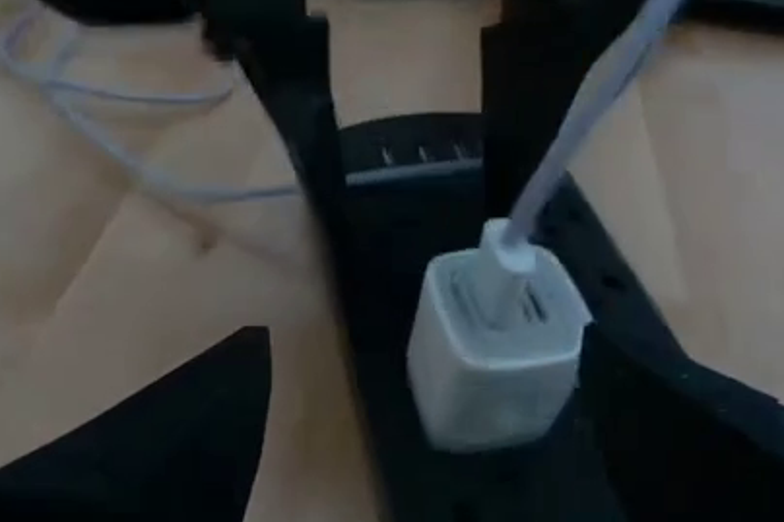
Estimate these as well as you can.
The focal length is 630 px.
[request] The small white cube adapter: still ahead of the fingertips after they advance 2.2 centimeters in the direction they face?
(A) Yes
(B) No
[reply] A
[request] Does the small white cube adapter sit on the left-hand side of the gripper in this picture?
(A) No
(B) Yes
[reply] A
